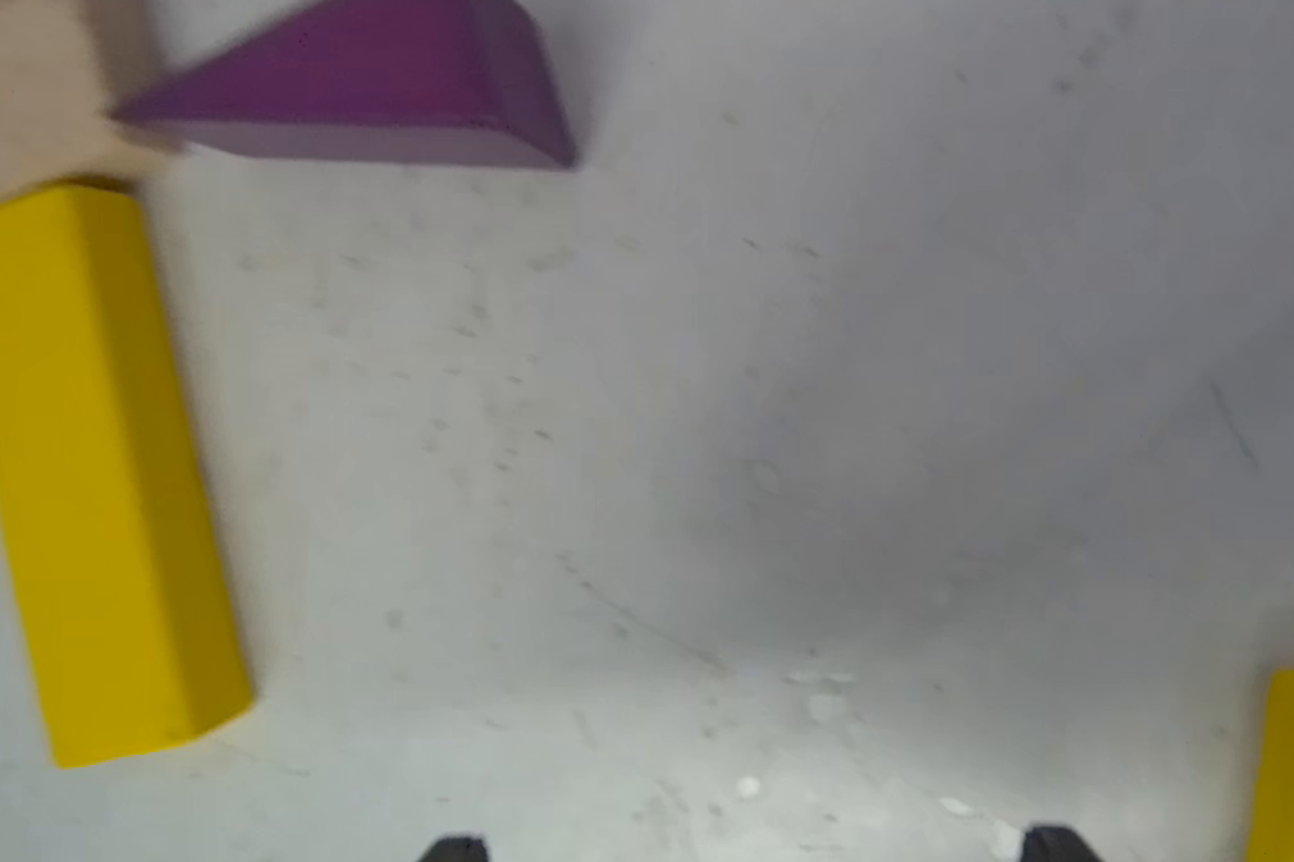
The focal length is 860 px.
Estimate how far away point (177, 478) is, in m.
0.15
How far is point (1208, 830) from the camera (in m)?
0.13
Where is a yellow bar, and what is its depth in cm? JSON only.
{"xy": [46, 270], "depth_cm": 15.0}
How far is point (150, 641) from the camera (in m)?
0.15
